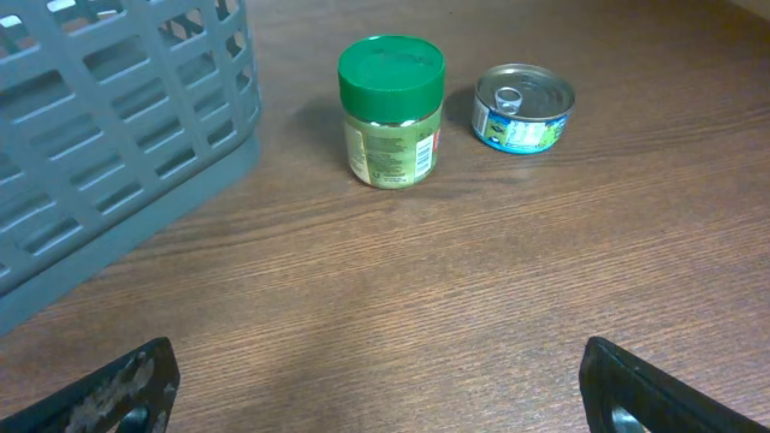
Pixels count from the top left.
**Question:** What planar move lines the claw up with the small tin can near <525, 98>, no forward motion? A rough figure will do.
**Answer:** 4 inches to the right and 1 inch up, roughly.

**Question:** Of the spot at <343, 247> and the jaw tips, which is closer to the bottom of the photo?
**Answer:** The jaw tips are nearer the bottom of the photo than the spot at <343, 247>.

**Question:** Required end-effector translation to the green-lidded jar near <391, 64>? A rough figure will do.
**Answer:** Move 0 inches to the right, 2 inches up and 7 inches forward.

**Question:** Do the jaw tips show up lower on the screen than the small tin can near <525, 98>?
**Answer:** Yes.

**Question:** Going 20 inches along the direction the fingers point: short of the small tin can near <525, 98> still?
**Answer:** no

